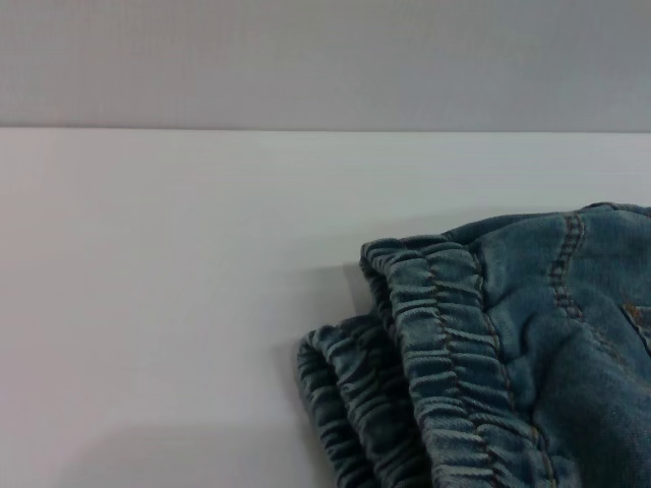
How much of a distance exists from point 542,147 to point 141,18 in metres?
0.246

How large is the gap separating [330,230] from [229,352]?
8.1cm

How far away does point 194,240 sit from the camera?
27.2cm

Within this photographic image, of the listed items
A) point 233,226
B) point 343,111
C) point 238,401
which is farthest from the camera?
point 343,111

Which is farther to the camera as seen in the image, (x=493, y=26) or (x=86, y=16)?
(x=493, y=26)

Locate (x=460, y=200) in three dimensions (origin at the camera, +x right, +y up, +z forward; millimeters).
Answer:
(75, 24, 330)

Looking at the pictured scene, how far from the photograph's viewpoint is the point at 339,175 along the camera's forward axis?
0.321 metres

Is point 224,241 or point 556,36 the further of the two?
point 556,36

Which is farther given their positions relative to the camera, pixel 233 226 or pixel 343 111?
pixel 343 111

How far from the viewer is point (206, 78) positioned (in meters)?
0.303

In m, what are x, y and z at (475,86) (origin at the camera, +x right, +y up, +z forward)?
(0.089, 0.091, 0.355)

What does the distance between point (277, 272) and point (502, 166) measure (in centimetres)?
16.6

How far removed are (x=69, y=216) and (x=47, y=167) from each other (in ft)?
0.109

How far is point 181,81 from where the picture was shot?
30.0 cm

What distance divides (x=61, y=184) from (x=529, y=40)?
0.253 m

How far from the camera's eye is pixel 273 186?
0.994 feet

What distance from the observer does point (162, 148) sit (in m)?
0.307

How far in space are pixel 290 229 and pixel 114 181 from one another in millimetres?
84

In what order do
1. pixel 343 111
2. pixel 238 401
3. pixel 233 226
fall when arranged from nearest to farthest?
pixel 238 401 → pixel 233 226 → pixel 343 111

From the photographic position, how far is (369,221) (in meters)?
0.302

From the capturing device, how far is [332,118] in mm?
342

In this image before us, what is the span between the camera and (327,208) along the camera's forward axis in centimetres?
30.0

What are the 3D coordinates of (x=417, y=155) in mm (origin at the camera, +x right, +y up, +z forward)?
(56, 52, 351)
